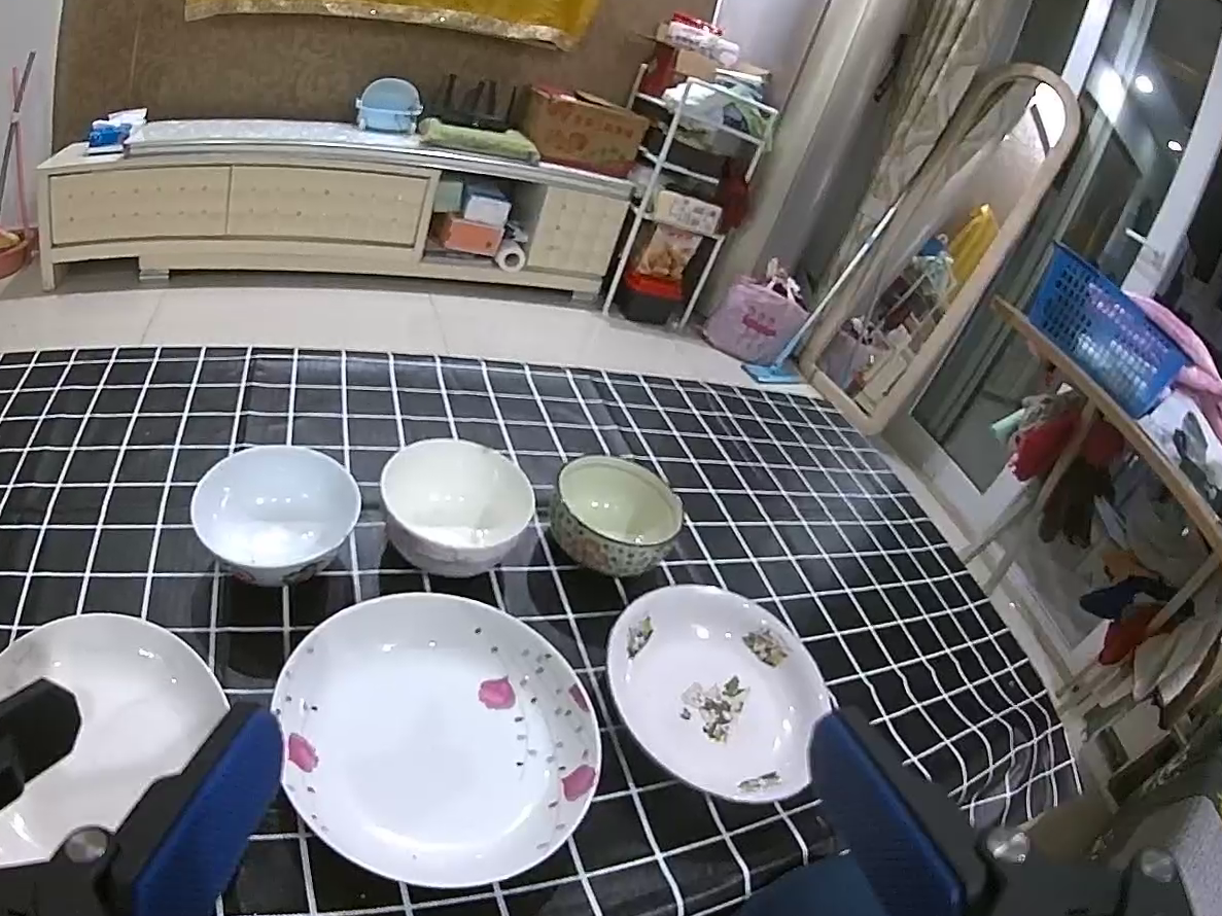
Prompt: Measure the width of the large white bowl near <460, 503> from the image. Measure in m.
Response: 0.105 m.

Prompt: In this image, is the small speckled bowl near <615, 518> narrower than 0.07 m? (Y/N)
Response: N.

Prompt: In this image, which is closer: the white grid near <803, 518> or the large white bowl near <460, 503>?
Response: The large white bowl.

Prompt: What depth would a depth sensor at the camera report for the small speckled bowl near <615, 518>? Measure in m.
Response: 0.483 m.

